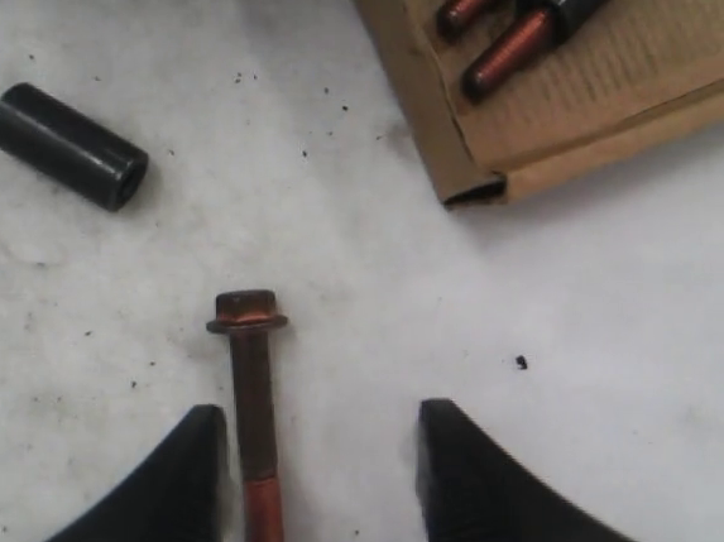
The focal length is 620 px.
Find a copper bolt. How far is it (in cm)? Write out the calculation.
Position in the image: (531, 34)
Edge pixels: (498, 39), (521, 68)
Size in the image = √((521 − 498)² + (68 − 39)²) = 37 px
Physical size ≈ 1.0 cm
Depth = focal length × physical size ÷ size in the image = 620 × 1.0 ÷ 37 = 16.8 cm
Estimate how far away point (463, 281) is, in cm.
17.2
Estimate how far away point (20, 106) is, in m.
0.147
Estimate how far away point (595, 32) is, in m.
0.178
